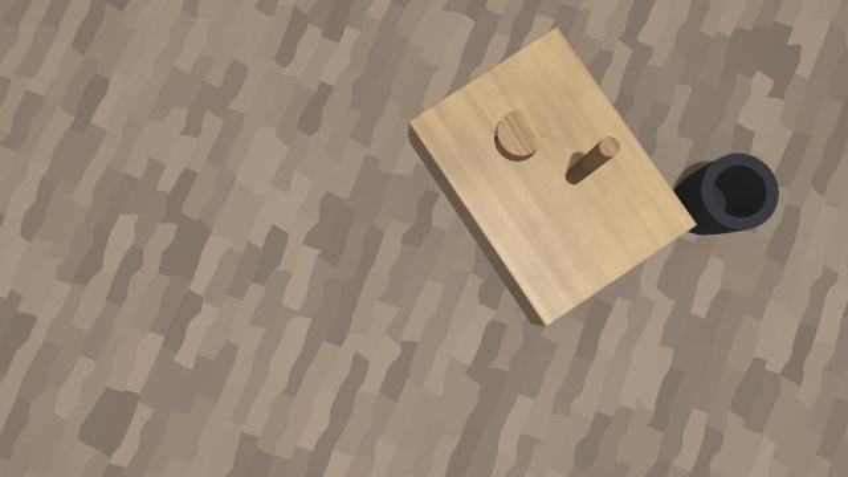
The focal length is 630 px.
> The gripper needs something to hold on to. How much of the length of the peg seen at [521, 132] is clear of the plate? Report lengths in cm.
1
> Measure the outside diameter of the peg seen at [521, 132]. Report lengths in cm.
2
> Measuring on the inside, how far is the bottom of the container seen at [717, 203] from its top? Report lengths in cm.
3
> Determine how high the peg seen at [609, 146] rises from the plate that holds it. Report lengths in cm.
5
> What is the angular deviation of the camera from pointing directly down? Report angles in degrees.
6
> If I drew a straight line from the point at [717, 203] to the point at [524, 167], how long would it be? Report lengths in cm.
10
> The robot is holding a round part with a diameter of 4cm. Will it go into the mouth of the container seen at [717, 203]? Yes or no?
no
